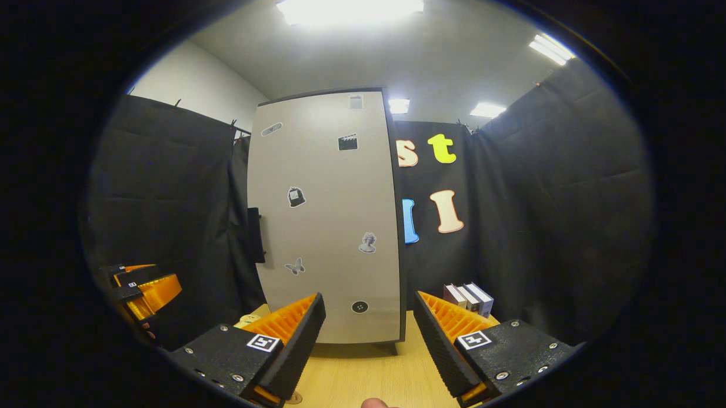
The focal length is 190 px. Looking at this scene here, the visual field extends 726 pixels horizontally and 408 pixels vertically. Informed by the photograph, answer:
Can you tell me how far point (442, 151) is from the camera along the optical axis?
115.7 centimetres

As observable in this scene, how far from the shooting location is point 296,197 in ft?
1.161

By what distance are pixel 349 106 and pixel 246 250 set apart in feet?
2.659

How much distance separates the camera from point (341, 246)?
0.351 metres

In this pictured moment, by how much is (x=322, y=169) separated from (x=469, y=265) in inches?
37.90

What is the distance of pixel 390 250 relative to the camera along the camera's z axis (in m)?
0.353

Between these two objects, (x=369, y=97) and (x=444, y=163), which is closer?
(x=369, y=97)

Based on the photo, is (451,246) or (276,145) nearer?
(276,145)

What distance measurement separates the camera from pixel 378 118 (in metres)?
0.367

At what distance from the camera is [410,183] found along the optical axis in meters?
1.047

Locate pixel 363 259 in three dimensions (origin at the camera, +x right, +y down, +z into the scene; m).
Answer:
(0.001, 0.122, 0.351)

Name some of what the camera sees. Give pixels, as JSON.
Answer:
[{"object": "table", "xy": [366, 371]}]

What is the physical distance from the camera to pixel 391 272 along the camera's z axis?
13.79 inches

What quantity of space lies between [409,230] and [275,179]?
28.30 inches

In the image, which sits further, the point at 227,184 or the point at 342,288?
the point at 227,184

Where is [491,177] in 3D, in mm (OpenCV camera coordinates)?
(777, -194, 941)

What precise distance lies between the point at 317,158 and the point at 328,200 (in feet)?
0.328

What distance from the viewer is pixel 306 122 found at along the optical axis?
363 millimetres
